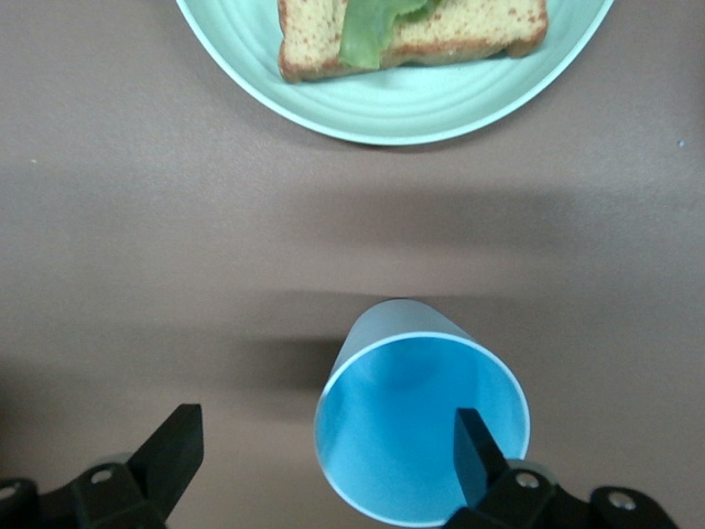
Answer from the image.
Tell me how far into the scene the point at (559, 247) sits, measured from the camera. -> It's about 22.2 cm away.
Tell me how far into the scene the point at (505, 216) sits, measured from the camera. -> It's about 21.9 cm away.
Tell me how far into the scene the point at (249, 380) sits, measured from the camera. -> It's about 23.7 cm away.
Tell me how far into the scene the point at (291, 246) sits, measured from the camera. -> It's about 22.2 cm away.
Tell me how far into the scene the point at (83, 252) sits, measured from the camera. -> It's about 22.3 cm away.
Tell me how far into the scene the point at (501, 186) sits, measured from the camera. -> It's about 21.6 cm away.
